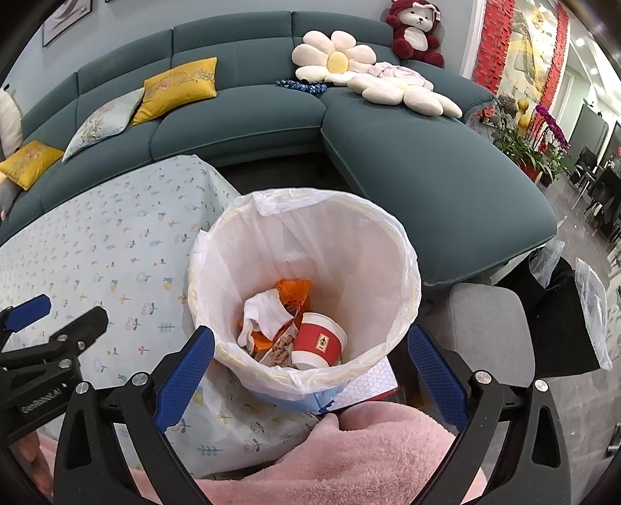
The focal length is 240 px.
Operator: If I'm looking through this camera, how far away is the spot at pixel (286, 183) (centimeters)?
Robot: It's about 109.8 cm away.
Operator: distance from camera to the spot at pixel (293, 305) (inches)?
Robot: It's 15.7 in away.
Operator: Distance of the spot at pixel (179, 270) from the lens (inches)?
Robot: It's roughly 10.5 in from the lens.
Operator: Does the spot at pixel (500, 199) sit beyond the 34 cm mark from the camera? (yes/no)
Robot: yes
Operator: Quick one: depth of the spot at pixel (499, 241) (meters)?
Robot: It's 0.447 m away.
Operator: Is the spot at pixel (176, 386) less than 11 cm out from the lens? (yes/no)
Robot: yes
